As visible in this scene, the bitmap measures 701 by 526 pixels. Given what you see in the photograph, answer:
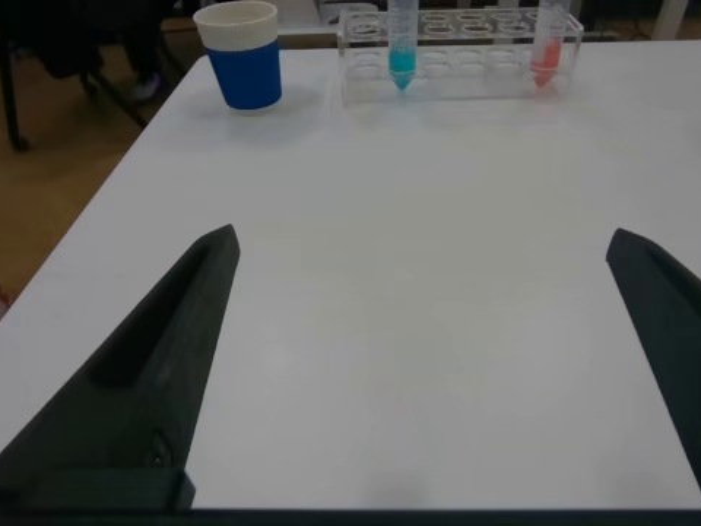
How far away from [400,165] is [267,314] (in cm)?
18.6

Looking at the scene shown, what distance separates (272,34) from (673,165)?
1.246ft

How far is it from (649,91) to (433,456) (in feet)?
1.569

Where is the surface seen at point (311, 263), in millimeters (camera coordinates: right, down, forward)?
(-26, 1, 326)

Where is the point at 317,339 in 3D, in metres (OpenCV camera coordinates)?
(-0.019, 0.045, 0.280)

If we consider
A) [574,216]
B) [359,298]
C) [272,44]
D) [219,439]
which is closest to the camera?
[219,439]

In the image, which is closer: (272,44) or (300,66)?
(272,44)

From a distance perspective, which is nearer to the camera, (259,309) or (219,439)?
(219,439)

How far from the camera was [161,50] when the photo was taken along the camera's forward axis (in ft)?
7.121

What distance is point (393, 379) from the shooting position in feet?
0.840

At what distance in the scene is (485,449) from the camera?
0.224 m

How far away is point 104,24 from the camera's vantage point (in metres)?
1.760

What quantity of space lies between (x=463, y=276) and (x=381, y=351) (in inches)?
3.13

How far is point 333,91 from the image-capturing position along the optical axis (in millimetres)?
523

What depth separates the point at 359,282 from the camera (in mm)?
310

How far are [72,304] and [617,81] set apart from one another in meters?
0.567

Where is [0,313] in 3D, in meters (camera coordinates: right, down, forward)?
(-0.872, 0.126, 1.242)

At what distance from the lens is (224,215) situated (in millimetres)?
374

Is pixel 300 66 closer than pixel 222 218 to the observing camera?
No

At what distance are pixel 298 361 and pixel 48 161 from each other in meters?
2.037

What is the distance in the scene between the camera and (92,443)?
2.96 inches

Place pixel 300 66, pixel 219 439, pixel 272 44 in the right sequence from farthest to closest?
pixel 300 66
pixel 272 44
pixel 219 439

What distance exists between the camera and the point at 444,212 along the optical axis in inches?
14.04
